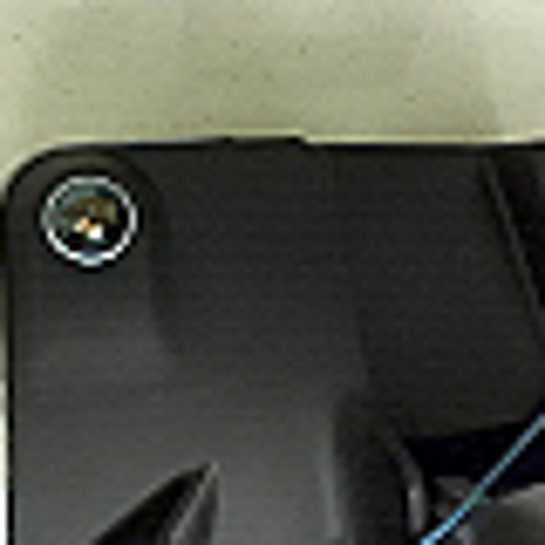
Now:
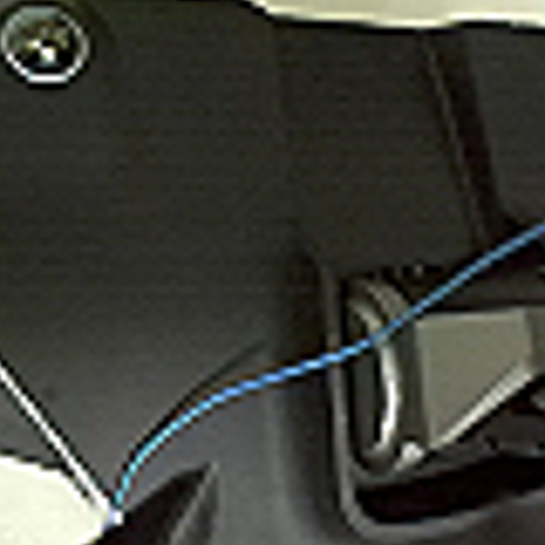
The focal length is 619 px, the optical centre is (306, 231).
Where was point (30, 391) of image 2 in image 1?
out of view
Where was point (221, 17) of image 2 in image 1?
[280, 163]
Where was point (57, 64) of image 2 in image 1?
[105, 241]
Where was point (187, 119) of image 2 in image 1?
[245, 286]
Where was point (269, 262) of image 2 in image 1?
[341, 452]
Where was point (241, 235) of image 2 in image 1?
[310, 421]
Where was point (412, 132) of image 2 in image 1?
[479, 267]
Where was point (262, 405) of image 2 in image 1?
out of view
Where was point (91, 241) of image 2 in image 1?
[144, 442]
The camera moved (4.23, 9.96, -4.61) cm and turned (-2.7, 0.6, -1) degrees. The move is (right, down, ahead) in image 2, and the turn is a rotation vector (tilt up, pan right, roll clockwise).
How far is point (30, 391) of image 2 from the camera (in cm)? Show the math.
Match in image 1: out of view, so can't triangulate
Depth ≈ 38.7 cm
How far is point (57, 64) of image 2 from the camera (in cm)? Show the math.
Match in image 1: (105, 241)
Lens distortion: small
Corrected for the turn = (105, 241) rotated by (2.7, -0.6, 1) degrees = (98, 208)
Shift in y = 208 - 64 = 144 px
Pixels from centre = 208 - 231 = -23 px
Depth = (focal length × move down - pixels from centre × move ahead) / shift = (619 × 9.96 - (-23) × (-4.61)) / 144 = (6165.24 - 106.03) / 144 = 6059.21 / 144 = 42.1 cm
